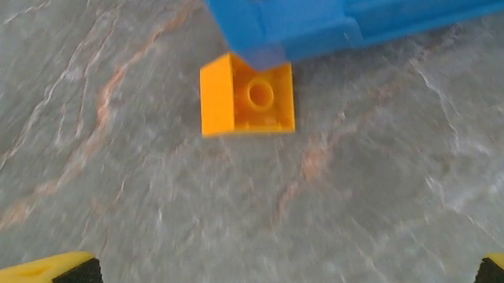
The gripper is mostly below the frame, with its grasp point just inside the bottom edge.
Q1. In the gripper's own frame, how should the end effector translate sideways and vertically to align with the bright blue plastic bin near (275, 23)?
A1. Left 0.4 cm; up 5.0 cm.

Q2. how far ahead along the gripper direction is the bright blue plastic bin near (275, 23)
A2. 5.4 cm.

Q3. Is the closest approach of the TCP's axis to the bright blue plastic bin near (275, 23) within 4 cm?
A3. No.

